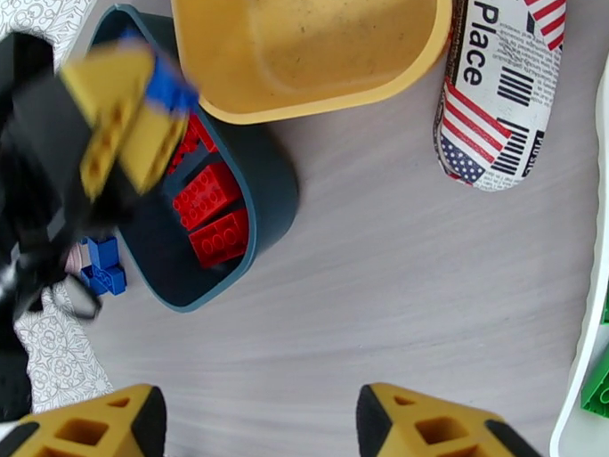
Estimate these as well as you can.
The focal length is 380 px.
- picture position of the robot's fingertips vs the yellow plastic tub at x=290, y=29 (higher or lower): lower
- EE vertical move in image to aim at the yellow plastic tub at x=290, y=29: up
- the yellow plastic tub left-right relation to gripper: right
